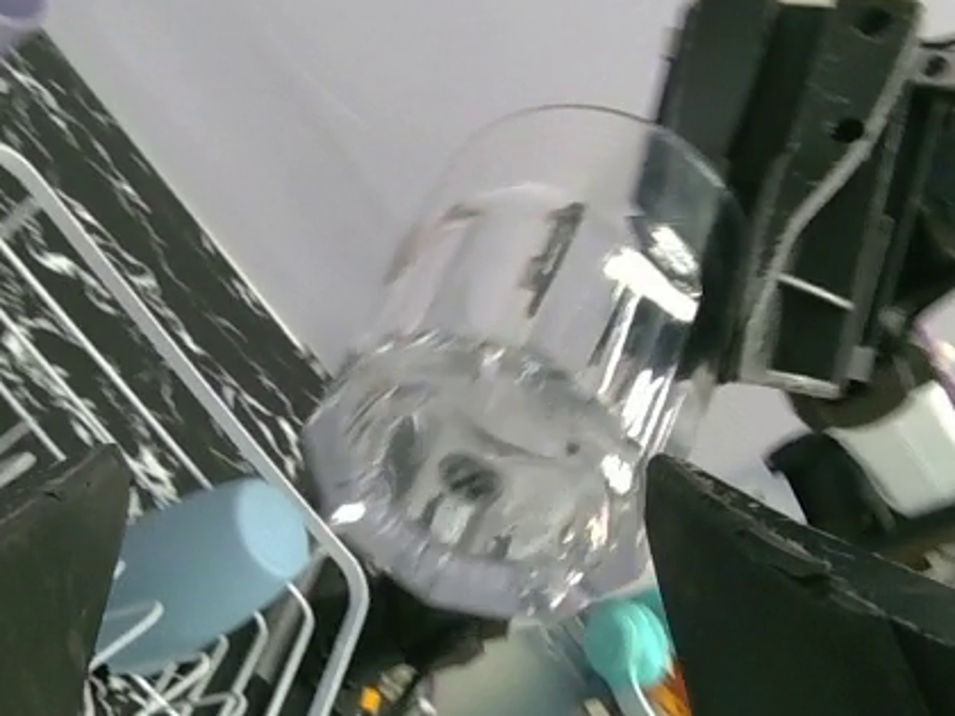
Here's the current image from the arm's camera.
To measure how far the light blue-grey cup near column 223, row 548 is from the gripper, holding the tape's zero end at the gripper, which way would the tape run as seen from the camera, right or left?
left

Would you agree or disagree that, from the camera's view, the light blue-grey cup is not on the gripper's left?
disagree

